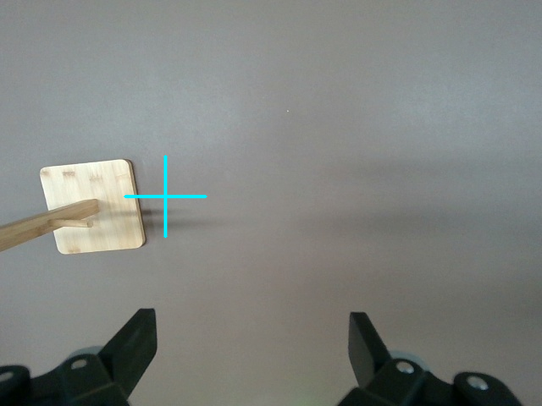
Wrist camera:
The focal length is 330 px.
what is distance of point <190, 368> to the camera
~0.654 m
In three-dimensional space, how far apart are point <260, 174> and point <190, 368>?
~0.415 m
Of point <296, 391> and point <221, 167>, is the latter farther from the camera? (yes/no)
no
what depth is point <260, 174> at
~0.574 m
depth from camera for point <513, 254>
~0.594 m
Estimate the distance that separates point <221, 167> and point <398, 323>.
~0.444 m
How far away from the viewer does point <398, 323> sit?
~0.625 m
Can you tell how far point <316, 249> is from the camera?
~0.599 m
